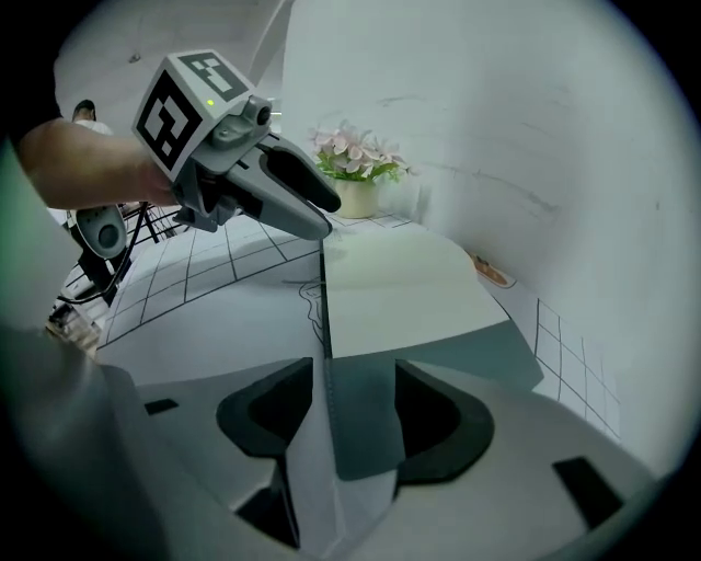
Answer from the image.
Of the spot at (223, 322) and the spot at (210, 350), the more remote from the camera is the spot at (223, 322).
The camera sees the spot at (417, 307) at a depth of 17 cm.
The vector from the spot at (223, 322) to the spot at (374, 278) has a length of 17 cm.
Between the spot at (312, 206) and the spot at (374, 278), the greater distance from the camera belongs to the spot at (374, 278).
The distance between the lens and the spot at (355, 255) is 24 cm.
